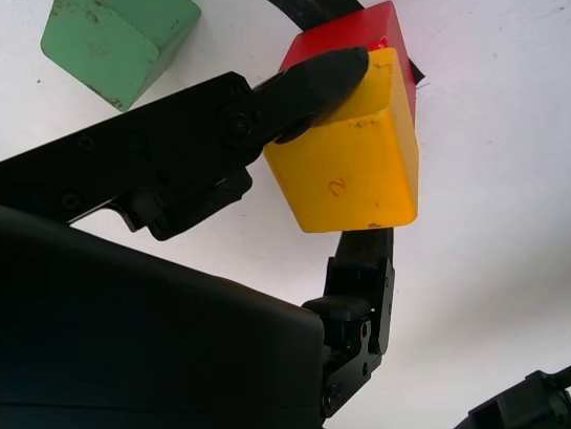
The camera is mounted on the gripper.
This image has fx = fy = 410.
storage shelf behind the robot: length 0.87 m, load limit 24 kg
(1) Give the depth of the point at column 495, row 338 relative to the camera. Answer in centimetres. Leave out the unit.
Solution: 35.3
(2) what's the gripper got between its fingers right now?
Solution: a yellow block
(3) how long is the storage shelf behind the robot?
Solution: 0.87 m
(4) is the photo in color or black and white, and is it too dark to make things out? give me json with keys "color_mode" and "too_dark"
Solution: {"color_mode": "color", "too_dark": false}
(5) What's nearer the camera in this picture, the green block @ column 117, row 27 or the point at column 266, row 44?
Solution: green block @ column 117, row 27
(6) How far does the point at column 0, row 121 sit from the point at column 449, row 194, in centimetres? Leave out the unit.
Solution: 33.1
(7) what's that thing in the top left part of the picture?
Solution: a green block
